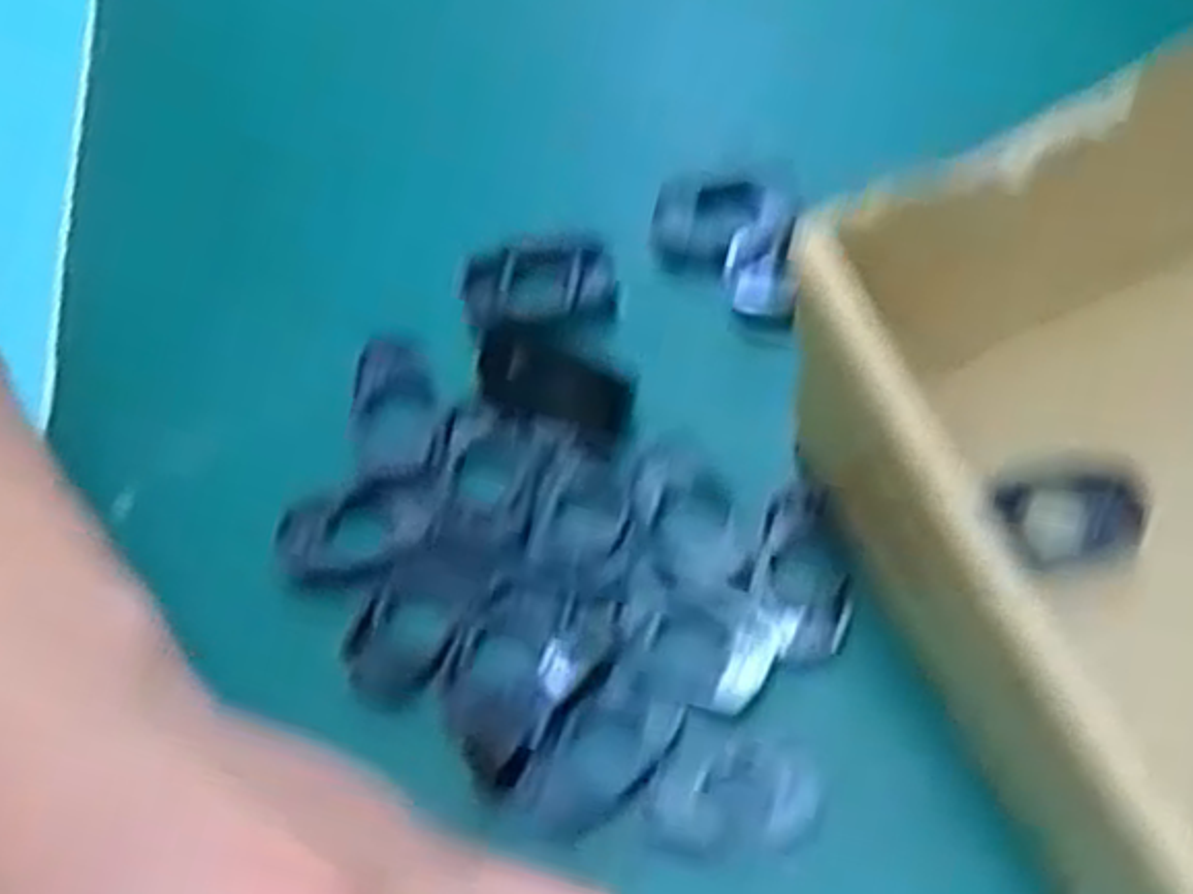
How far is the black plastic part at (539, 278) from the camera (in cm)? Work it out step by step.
Endpoints: (461, 291), (618, 277)
Real size ~ 3.3 cm
Size in the image = sqrt((618 - 461)**2 + (291 - 277)**2) = 158 px
Focal length ~ 1570 px
Depth = focal length * real size / size in the image = 1570 * 3.3 / 158 = 32.8 cm
